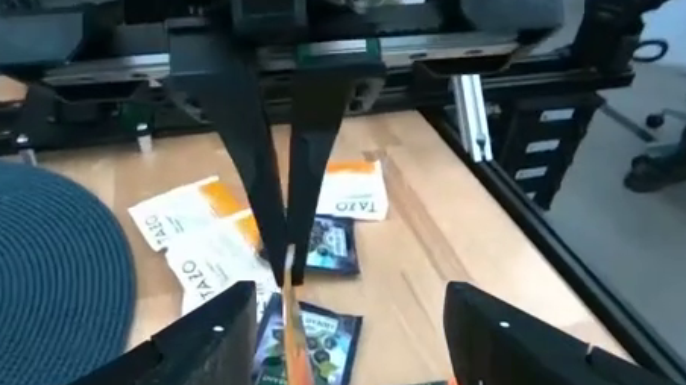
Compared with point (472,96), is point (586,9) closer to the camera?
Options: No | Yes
No

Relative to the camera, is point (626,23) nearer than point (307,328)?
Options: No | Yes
No

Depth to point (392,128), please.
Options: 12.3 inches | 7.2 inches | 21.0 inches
21.0 inches

